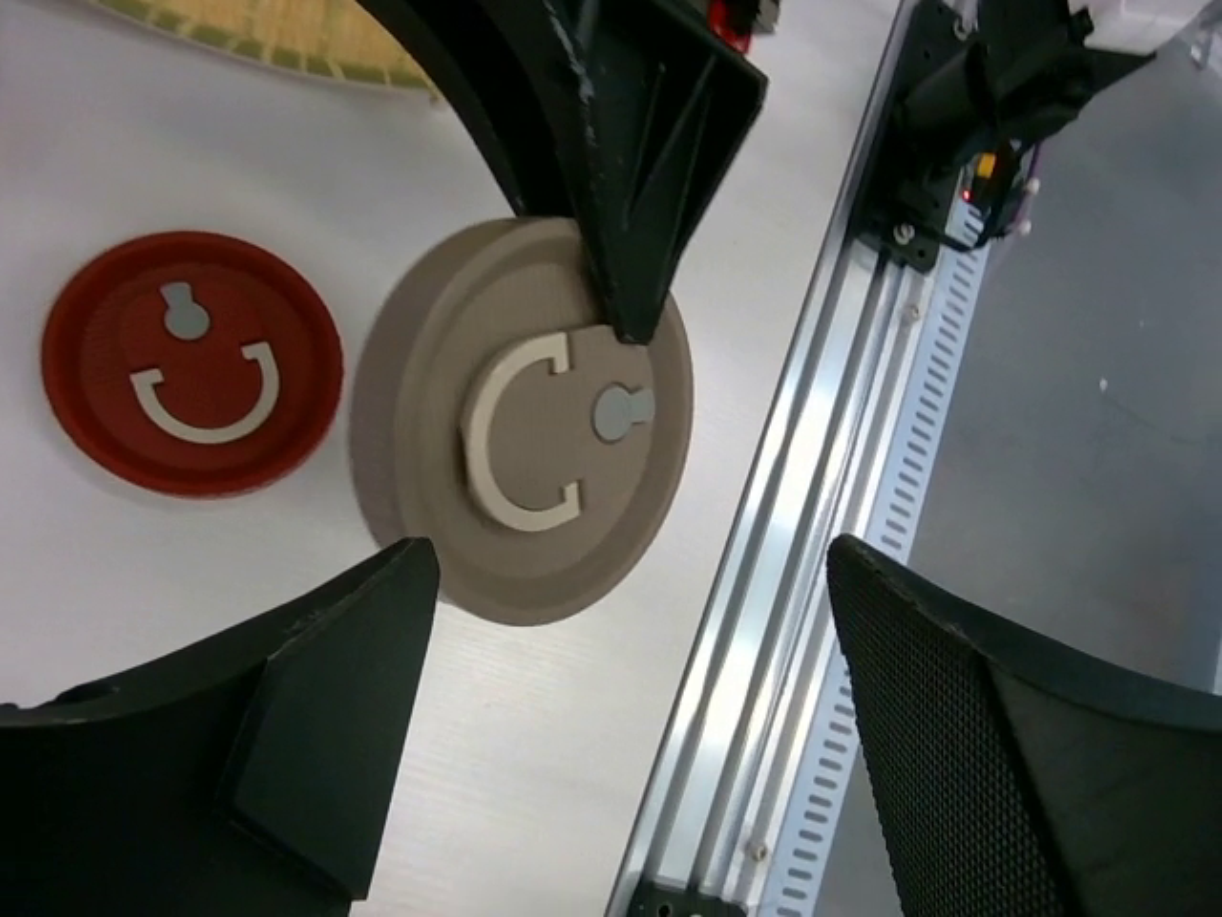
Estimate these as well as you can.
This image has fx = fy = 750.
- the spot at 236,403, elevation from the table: 0.016m
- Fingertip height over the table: 0.239m
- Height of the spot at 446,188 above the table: 0.000m
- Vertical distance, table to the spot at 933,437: 0.000m
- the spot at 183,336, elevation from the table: 0.017m
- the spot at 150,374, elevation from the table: 0.016m
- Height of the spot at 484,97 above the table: 0.193m
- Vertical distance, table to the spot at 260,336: 0.016m
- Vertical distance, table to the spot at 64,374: 0.015m
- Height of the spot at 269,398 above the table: 0.016m
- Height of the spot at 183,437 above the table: 0.016m
